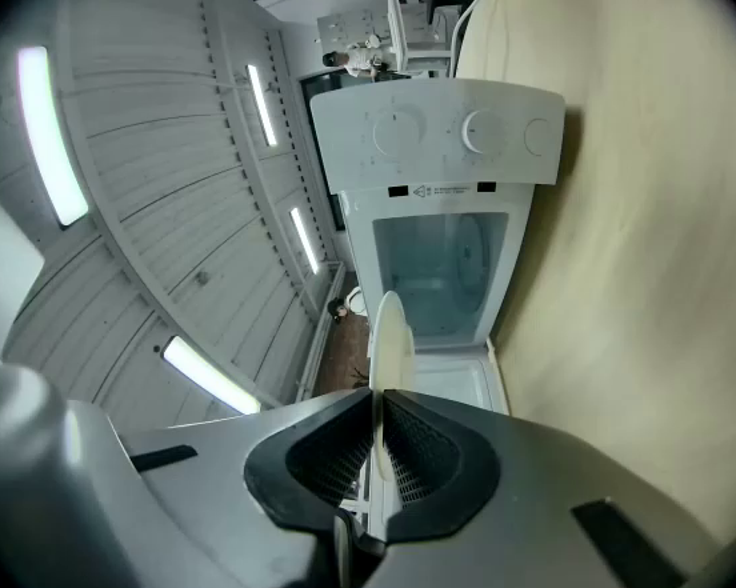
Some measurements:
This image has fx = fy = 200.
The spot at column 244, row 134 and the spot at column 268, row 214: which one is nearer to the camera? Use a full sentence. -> Of the spot at column 244, row 134 and the spot at column 268, row 214, the camera is closer to the spot at column 244, row 134.
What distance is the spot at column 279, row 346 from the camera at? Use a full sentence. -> The distance from the camera to the spot at column 279, row 346 comes out to 9.1 feet.
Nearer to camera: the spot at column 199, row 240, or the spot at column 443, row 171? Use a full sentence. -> Comparing how far the spot at column 199, row 240 and the spot at column 443, row 171 are from the camera, the nearer is the spot at column 443, row 171.
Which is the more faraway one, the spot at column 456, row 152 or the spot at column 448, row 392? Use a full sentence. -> Between the spot at column 448, row 392 and the spot at column 456, row 152, the one that lies farther from the camera is the spot at column 448, row 392.
